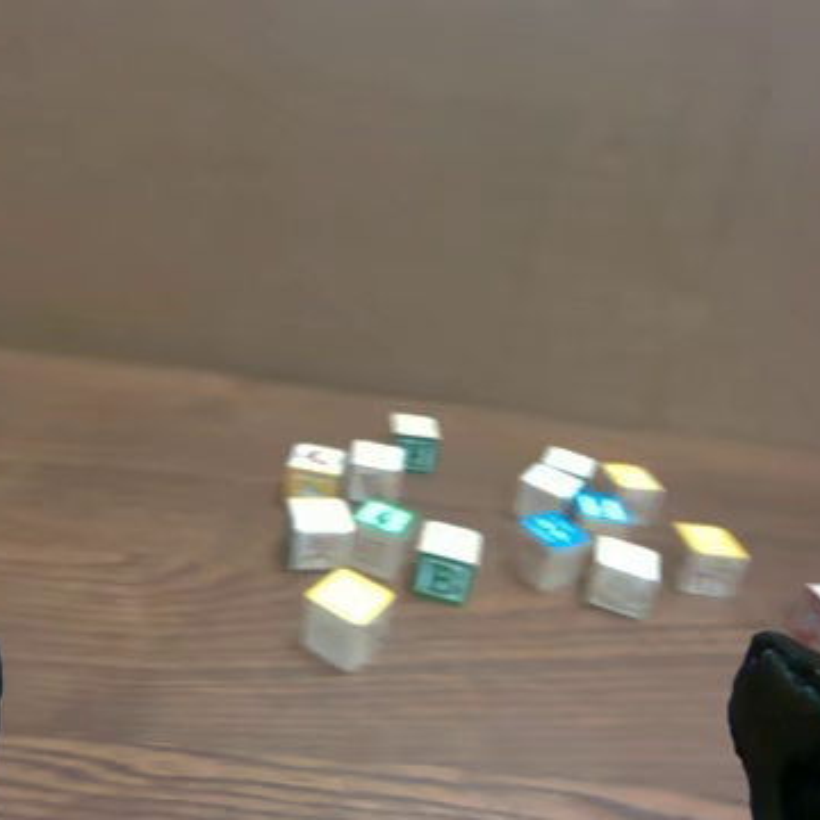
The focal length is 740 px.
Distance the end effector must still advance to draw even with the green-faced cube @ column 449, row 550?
253 mm
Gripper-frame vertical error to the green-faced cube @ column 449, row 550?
down 169 mm
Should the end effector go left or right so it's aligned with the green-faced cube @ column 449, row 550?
right
